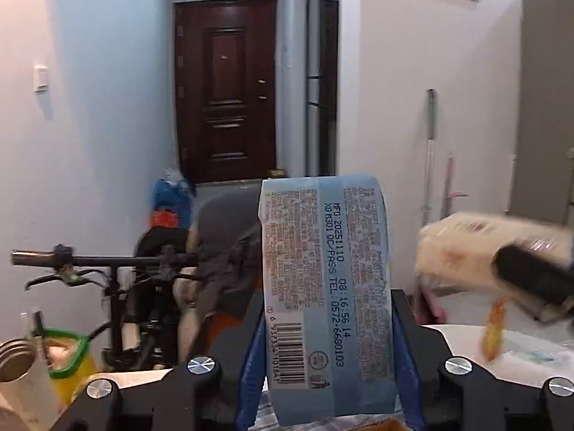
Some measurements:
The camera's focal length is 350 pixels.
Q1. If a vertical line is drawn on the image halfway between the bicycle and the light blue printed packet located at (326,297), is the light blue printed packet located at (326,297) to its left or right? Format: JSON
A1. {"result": "right"}

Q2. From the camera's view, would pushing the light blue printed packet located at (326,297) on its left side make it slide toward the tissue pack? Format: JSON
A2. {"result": "yes"}

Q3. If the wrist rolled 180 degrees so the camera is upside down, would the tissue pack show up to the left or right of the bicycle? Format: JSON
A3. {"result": "left"}

